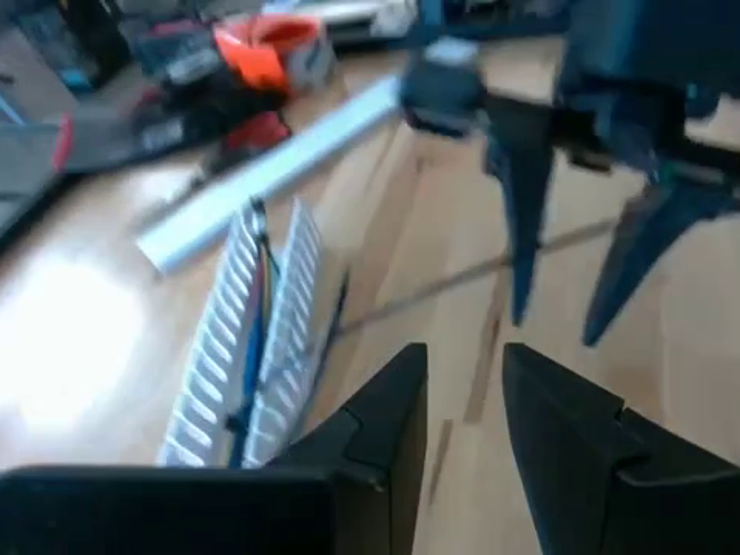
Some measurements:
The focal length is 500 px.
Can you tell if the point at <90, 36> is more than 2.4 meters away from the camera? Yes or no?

Yes

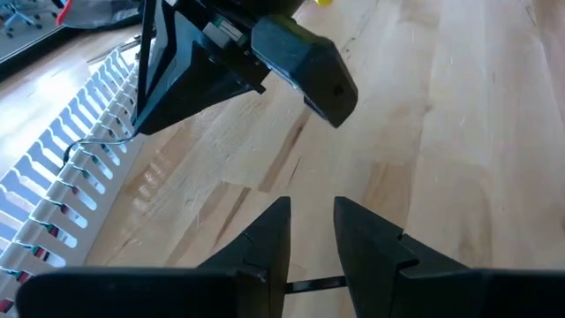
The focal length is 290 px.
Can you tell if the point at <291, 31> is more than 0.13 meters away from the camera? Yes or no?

No

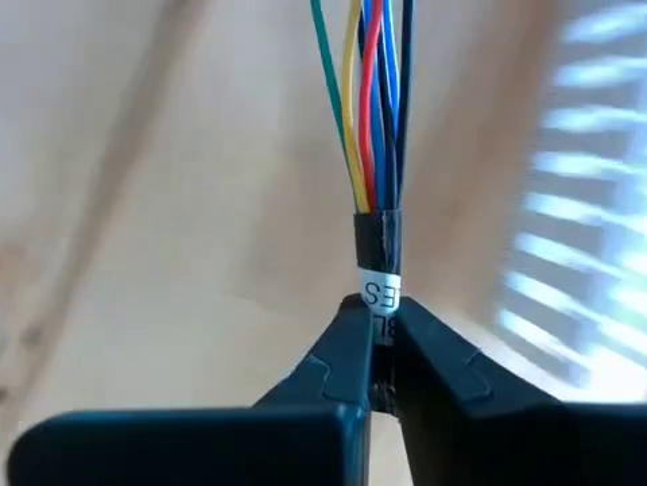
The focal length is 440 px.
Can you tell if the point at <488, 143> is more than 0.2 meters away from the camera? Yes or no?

No

